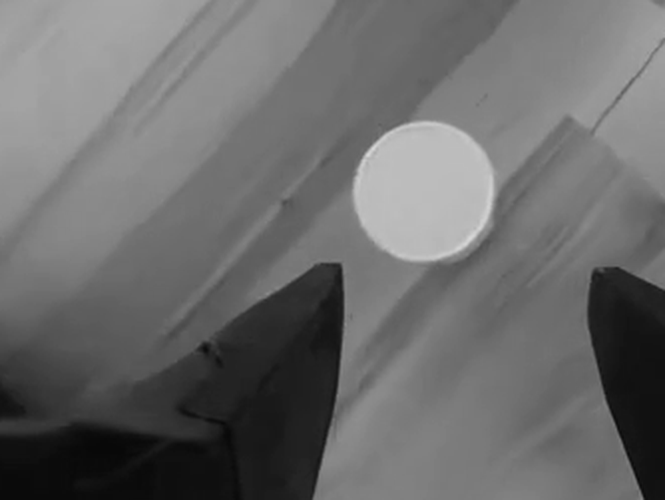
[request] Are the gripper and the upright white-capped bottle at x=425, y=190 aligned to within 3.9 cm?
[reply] Yes.
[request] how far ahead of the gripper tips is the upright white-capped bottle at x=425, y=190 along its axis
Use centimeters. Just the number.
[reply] 1.8
